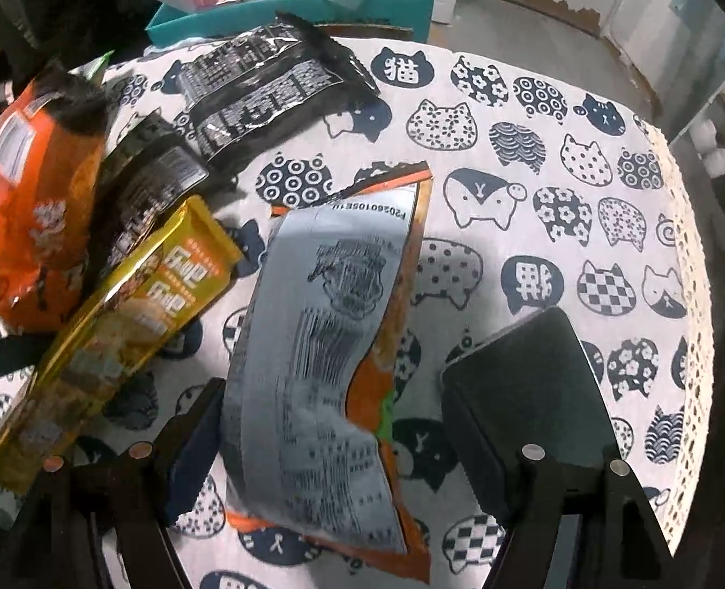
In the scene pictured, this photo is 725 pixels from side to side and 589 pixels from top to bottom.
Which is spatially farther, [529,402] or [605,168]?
[605,168]

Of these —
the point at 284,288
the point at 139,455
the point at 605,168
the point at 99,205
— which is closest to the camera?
the point at 139,455

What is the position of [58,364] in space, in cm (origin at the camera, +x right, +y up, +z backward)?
(-13.1, -3.0, -9.5)

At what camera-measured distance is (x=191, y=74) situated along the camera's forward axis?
139 mm

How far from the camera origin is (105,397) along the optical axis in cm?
12.1

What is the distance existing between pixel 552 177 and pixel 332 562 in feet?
0.78

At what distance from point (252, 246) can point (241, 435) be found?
102 millimetres

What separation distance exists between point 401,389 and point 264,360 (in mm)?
72

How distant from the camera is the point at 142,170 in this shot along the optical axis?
135mm

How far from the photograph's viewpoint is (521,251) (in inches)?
6.25

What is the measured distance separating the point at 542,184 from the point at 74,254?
0.26 metres

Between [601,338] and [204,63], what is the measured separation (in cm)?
26.5

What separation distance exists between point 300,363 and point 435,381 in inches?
2.99

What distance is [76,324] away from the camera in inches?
4.06

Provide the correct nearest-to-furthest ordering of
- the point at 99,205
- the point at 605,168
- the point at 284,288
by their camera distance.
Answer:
the point at 284,288
the point at 99,205
the point at 605,168

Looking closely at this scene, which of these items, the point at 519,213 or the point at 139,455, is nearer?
the point at 139,455

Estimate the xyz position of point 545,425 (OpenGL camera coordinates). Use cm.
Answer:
(8.5, -5.9, -12.7)

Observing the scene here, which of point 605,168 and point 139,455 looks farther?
point 605,168

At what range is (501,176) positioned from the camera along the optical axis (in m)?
0.17

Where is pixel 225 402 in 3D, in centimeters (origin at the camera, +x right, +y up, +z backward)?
(-4.2, -3.4, -9.3)

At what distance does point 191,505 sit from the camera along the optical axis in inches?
2.60

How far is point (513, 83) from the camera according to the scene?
6.73 inches

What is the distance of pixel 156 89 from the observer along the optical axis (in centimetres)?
17.5
